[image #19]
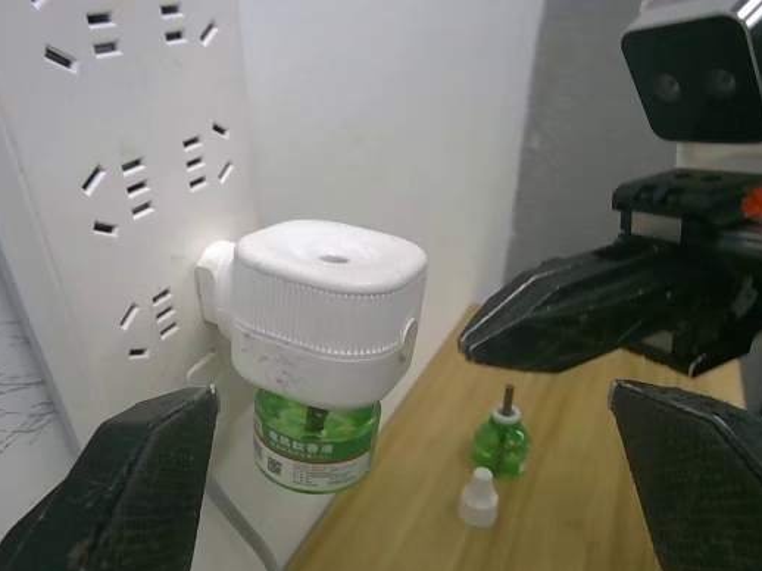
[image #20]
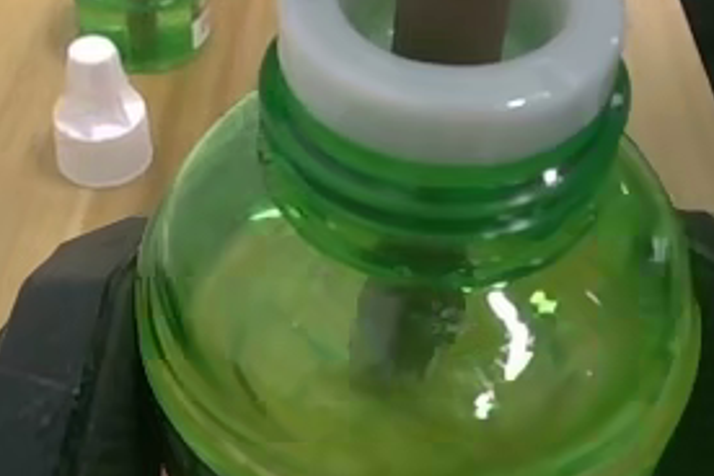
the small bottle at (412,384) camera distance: 66 millimeters
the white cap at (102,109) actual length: 44 millimeters
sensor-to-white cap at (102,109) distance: 288 millimeters
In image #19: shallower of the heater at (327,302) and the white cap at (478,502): the heater
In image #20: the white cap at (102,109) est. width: 27 millimeters
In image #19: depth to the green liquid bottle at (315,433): 186 millimeters
